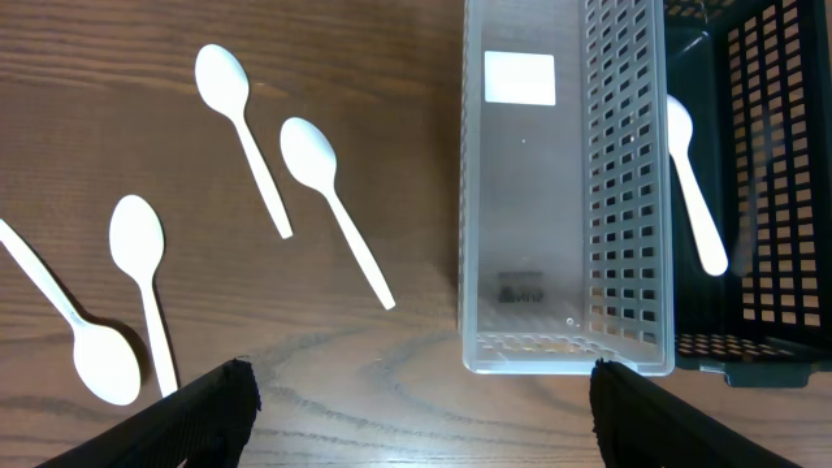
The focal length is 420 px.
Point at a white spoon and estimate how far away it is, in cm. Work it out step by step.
Location: (307, 150)
Opposite edges: (287, 120), (392, 295)
Apparent size = sqrt((392 - 287)^2 + (295 - 120)^2) = 204 px
Actual size ≈ 16.1 cm
Distance = focal length * actual size / apparent size = 420 * 16.1 / 204 = 33.1 cm
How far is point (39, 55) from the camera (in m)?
0.321
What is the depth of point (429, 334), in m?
0.328
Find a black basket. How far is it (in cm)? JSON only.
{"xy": [746, 44], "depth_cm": 33.8}
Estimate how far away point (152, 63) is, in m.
0.329
